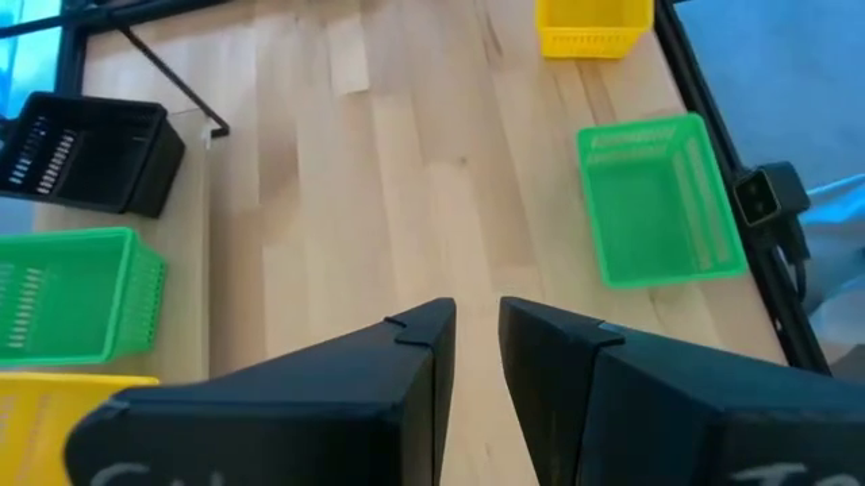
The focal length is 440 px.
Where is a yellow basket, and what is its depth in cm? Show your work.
Pixel: (602, 38)
Edges: (538, 29), (649, 29)
Size in pixels = 649 - 538 = 111 px
Real size ≈ 11.1 cm
Depth = focal length * real size / size in pixels = 440 * 11.1 / 111 = 44.0 cm
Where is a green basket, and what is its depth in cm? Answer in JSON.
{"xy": [83, 277], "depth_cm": 43.1}
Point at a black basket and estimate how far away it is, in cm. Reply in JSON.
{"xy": [91, 154], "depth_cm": 48.4}
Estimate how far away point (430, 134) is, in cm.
50.1
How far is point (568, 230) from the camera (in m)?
0.449
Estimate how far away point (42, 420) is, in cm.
40.1
